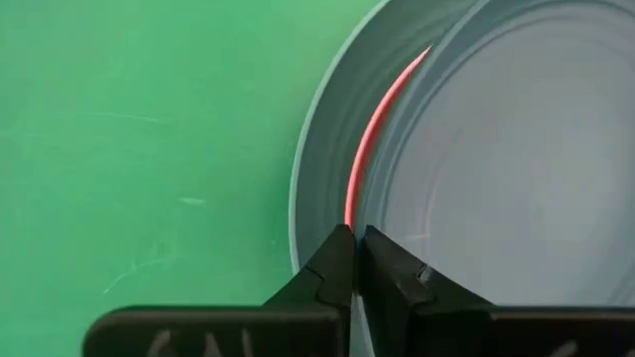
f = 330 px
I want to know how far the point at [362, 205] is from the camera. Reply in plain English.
The image puts the point at [362, 205] at a depth of 125 mm.
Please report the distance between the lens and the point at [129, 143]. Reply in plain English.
The distance from the camera to the point at [129, 143] is 183 mm.
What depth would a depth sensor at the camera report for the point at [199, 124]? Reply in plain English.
The point at [199, 124] has a depth from the camera of 185 mm.
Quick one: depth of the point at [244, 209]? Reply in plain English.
The image puts the point at [244, 209] at a depth of 187 mm.
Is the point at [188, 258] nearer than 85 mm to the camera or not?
No.
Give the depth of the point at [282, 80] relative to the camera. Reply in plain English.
Seen from the camera, the point at [282, 80] lies at a depth of 188 mm.
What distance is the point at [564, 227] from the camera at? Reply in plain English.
Relative to the camera, the point at [564, 227] sits at a depth of 129 mm.
